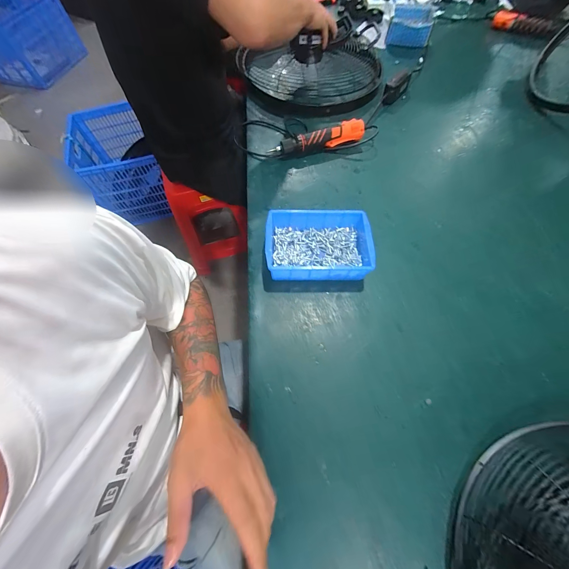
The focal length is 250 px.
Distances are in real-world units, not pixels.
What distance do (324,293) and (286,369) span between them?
0.159 metres

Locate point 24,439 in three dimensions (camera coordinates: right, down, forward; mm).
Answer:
(-154, 91, 147)

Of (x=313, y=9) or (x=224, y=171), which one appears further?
(x=224, y=171)

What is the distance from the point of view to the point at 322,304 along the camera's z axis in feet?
1.568

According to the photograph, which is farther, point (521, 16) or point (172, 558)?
point (521, 16)

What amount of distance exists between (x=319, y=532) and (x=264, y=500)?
0.156m

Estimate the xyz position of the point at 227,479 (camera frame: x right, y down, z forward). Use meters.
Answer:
(-0.058, 0.199, 0.255)

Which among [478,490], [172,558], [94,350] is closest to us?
[94,350]

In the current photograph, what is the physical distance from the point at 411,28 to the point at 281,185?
795 mm

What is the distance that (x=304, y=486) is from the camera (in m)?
0.356

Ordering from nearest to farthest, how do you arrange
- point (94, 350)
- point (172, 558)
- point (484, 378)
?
point (94, 350) < point (172, 558) < point (484, 378)

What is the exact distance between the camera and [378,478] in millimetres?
361

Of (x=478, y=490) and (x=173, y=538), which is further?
(x=478, y=490)

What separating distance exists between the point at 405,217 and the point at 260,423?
524 mm

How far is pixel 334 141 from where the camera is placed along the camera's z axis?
25.00 inches

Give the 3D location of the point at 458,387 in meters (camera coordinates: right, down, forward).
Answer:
(0.292, 0.172, 0.419)

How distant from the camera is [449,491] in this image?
352 mm

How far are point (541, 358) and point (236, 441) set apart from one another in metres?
0.540

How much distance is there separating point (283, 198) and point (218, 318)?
0.808 meters

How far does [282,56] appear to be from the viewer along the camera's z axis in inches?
29.70

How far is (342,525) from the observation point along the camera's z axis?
1.126ft

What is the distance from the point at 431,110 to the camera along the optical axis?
2.447ft

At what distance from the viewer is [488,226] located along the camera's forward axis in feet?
1.866
